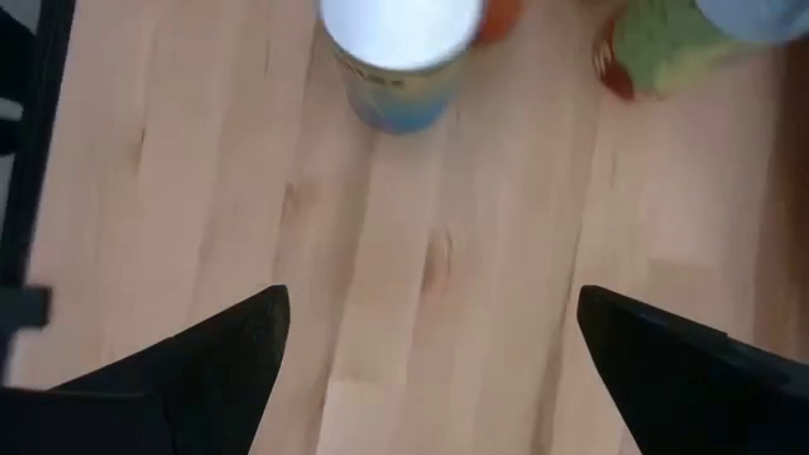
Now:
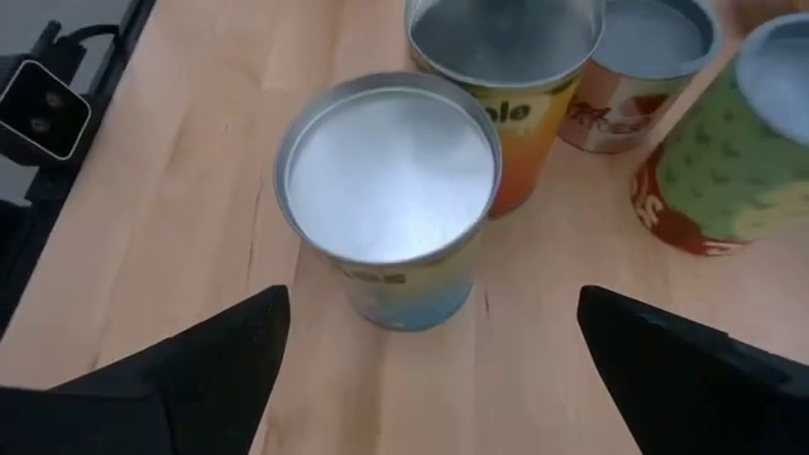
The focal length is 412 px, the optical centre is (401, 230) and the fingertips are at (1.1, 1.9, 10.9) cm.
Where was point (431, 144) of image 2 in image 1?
out of view
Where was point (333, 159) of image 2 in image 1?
out of view
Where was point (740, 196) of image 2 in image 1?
[663, 55]
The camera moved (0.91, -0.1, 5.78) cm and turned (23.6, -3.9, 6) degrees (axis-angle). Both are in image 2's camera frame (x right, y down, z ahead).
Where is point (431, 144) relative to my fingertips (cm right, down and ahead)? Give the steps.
In image 1: out of view, so can't triangulate
Estimated depth ≈ 12.8 cm
Right of the camera = (x - centre x) · depth / focal length = (431 - 401) · 12.8 / 412 = 0.9 cm
Down from the camera = (y - centre y) · depth / focal length = (144 - 230) · 12.8 / 412 = -2.7 cm
From the fingertips = (right, down, depth) - fingertips = (0.9, -2.7, 12.8) - (1.1, 1.9, 10.9) = (-0.2, -4.6, 1.9) cm
Between the fingers? no
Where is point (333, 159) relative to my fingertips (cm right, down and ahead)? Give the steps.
In image 1: out of view, so can't triangulate
Estimated depth ≈ 12.8 cm
Right of the camera = (x - centre x) · depth / focal length = (333 - 401) · 12.8 / 412 = -2.1 cm
Down from the camera = (y - centre y) · depth / focal length = (159 - 230) · 12.8 / 412 = -2.2 cm
From the fingertips = (right, down, depth) - fingertips = (-2.1, -2.2, 12.8) - (1.1, 1.9, 10.9) = (-3.2, -4.1, 1.9) cm
Between the fingers? no
